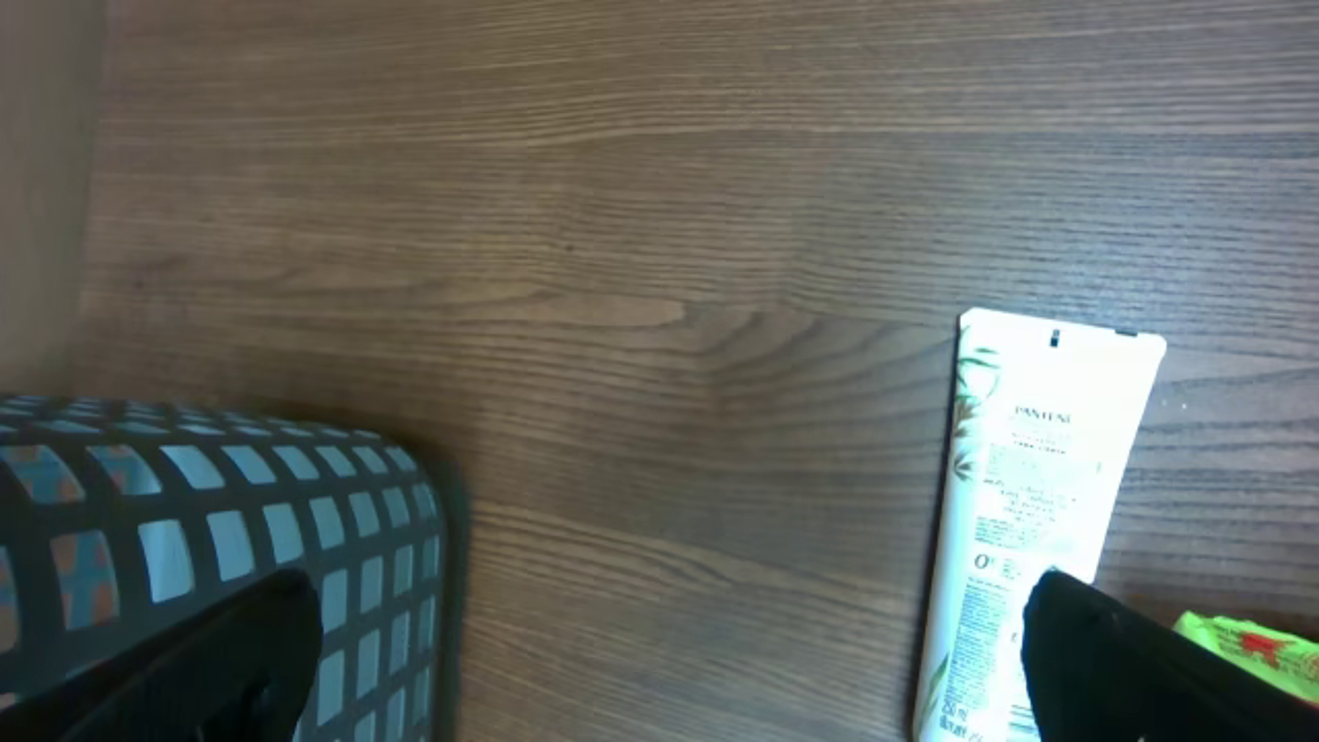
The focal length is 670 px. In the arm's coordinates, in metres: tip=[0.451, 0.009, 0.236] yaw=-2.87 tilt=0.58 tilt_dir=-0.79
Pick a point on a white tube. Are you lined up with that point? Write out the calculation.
White tube: at (1056, 378)
Spot straight below the gripper: (811, 464)
Error right in the picture ≈ 0.102 m
Error up in the picture ≈ 0.041 m
Picture right, in the arm's axes = (cos(yaw), sin(yaw)) = (cos(-2.87), sin(-2.87)) = (-0.963, -0.268)
Picture up, in the arm's axes = (-sin(yaw), cos(yaw)) = (0.268, -0.963)
Move = error right × picture right + error up × picture up = 0.102 × (-0.963, -0.268) + 0.041 × (0.268, -0.963) = (-0.087, -0.067) m
Target = tip + move = (0.451, 0.009) + (-0.087, -0.067) = (0.364, -0.058) m
Distance to move = √((-0.087)² + (-0.067)²) = 0.110 m
Lined up (within 0.02 m)? 0.110 ≥ 0.02, so no
